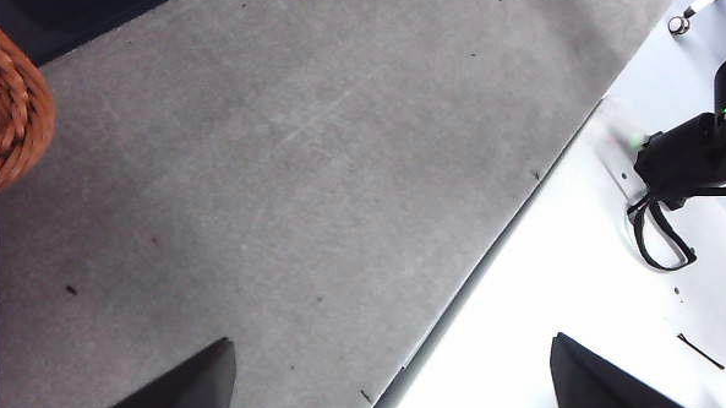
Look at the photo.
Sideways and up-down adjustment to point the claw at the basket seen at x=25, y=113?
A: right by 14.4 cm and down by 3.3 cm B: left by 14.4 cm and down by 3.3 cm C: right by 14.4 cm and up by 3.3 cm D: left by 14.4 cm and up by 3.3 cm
D
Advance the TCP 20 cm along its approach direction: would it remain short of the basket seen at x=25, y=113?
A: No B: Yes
A
